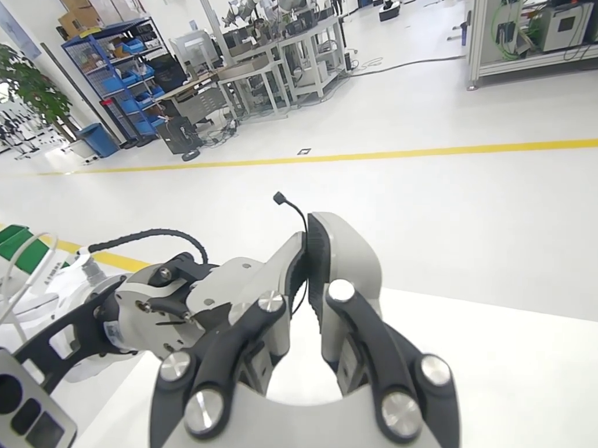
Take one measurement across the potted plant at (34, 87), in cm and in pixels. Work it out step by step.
True span ≈ 58.5 cm
Opposite edges: (22, 100), (45, 76)
Span in pixels = √((45 - 22)² + (100 - 76)²) = 33 px
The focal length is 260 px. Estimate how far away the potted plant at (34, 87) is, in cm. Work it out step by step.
Depth = focal length · true span / span in pixels = 260 · 58.5 / 33 = 460.9 cm
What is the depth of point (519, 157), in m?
1.636
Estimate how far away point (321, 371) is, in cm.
40.1
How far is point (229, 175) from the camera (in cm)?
279.4
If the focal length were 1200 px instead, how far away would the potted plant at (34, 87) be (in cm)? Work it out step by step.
Depth = focal length · true span / span in pixels = 1200 · 58.5 / 33 = 2127.3 cm
